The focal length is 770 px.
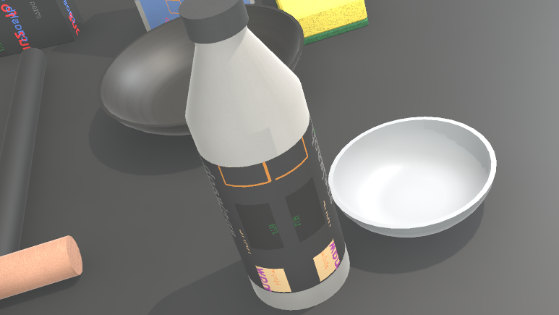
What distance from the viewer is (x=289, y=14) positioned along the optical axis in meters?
0.635

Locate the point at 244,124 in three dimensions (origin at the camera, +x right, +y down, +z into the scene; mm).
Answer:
(-17, -15, 361)

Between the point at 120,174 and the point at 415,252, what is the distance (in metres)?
0.246

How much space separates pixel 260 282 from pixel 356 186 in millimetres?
98

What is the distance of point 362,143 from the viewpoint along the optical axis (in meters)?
0.503

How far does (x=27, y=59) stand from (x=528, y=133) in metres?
0.461

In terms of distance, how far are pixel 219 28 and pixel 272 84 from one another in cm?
3.9

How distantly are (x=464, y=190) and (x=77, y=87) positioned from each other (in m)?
0.391

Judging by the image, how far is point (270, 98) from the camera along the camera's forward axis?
36.2 cm

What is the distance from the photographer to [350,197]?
1.587 ft

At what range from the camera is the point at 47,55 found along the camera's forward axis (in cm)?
77.4

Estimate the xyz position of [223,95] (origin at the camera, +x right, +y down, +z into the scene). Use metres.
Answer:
(-0.026, -0.029, 0.359)

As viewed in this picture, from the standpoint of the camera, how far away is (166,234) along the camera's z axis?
0.519m

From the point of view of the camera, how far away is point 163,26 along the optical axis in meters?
0.677

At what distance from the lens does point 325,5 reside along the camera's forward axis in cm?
65.1

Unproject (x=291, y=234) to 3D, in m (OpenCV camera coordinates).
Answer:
(0.006, 0.041, 0.405)

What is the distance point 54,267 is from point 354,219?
0.197 meters

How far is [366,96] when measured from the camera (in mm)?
585
